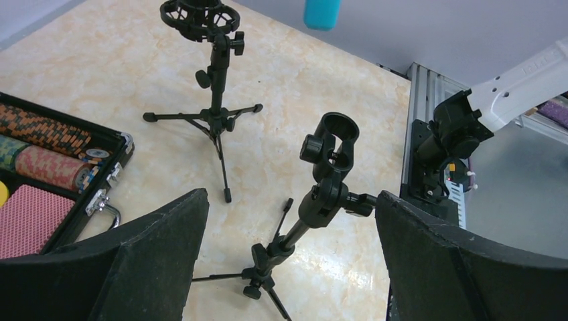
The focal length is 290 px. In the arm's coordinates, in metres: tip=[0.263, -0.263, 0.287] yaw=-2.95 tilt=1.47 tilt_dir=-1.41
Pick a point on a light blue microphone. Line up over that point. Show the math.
Light blue microphone: at (320, 18)
Going straight down, the gripper lands at: (257, 261)
Offset right in the picture ≈ 0.007 m
Offset up in the picture ≈ 0.085 m
Picture right, in the arm's axes = (cos(yaw), sin(yaw)) = (cos(-2.95), sin(-2.95)) = (-0.982, -0.190)
Picture up, in the arm's axes = (-sin(yaw), cos(yaw)) = (0.190, -0.982)
Move = offset right × picture right + offset up × picture up = 0.007 × (-0.982, -0.190) + 0.085 × (0.190, -0.982) = (0.009, -0.085) m
Target = tip + move = (0.263, -0.263) + (0.009, -0.085) = (0.272, -0.348) m
Distance to move = √(0.009² + (-0.085)²) = 0.085 m
Lined up before the move (within 0.02 m)? 0.085 ≥ 0.02, so no
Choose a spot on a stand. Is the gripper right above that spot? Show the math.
Stand: at (328, 197)
Going straight down, the gripper lands at: (257, 261)
Offset right in the picture ≈ 0.025 m
Offset up in the picture ≈ 0.006 m
Picture right, in the arm's axes = (cos(yaw), sin(yaw)) = (cos(-2.95), sin(-2.95)) = (-0.982, -0.190)
Picture up, in the arm's axes = (-sin(yaw), cos(yaw)) = (0.190, -0.982)
Move = offset right × picture right + offset up × picture up = 0.025 × (-0.982, -0.190) + 0.006 × (0.190, -0.982) = (-0.023, -0.011) m
Target = tip + move = (0.263, -0.263) + (-0.023, -0.011) = (0.240, -0.274) m
Distance to move = √((-0.023)² + (-0.011)²) = 0.025 m
Lined up (within 0.02 m)? 0.025 ≥ 0.02, so no
